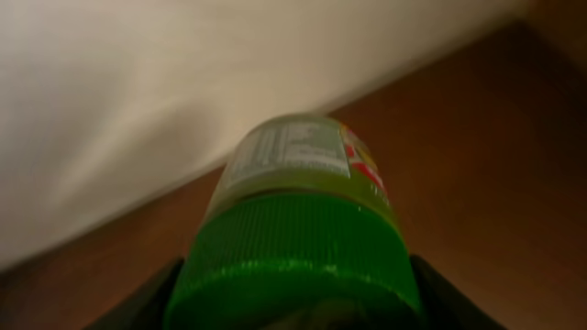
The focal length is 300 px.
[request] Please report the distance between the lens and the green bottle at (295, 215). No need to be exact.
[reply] roughly 68 mm
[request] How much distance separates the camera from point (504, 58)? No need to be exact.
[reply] roughly 399 mm
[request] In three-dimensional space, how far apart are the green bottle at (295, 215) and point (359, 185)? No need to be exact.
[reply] roughly 24 mm
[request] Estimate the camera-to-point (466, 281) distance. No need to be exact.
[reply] roughly 285 mm
